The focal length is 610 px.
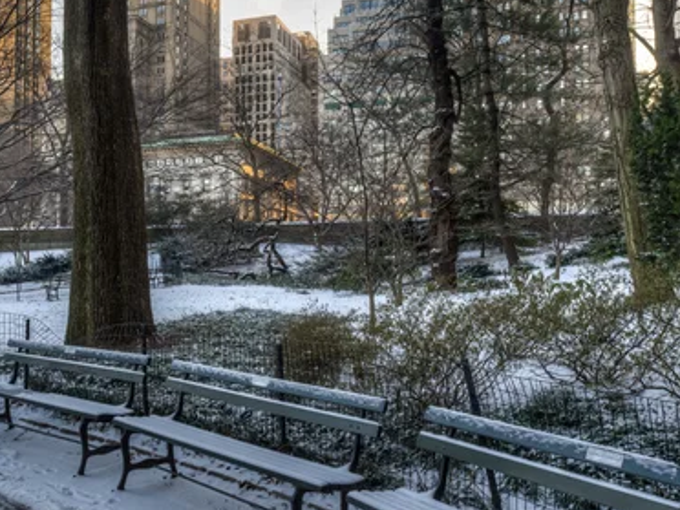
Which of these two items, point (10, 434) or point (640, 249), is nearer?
point (10, 434)

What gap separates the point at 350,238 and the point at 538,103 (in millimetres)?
23115

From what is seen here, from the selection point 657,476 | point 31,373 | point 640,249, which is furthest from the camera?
point 640,249

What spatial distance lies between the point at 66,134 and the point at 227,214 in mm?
10932

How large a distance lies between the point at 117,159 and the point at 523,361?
19.6 feet

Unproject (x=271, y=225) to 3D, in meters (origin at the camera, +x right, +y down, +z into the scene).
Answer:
(-2.99, -1.24, 25.93)

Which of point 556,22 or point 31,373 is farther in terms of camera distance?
point 556,22

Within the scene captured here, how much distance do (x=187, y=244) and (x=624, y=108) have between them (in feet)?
62.4

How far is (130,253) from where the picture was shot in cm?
853

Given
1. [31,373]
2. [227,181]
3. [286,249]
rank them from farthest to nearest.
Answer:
[286,249] → [227,181] → [31,373]

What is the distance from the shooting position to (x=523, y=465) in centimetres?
301

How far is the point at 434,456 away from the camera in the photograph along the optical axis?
15.9ft

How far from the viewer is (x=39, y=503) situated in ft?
13.6

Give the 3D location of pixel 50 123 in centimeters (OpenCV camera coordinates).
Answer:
(-711, -323, 1426)

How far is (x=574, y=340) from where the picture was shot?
229 inches

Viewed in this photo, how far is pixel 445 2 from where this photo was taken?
15.1 metres

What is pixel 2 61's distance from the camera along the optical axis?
13.7m

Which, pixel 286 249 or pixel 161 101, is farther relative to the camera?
pixel 286 249

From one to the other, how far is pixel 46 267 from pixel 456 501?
27603mm

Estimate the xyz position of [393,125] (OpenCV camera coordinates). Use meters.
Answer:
(0.90, -2.26, 10.88)

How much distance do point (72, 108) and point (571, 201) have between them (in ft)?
61.7

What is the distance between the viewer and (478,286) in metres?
11.0

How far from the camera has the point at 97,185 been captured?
8.32 meters
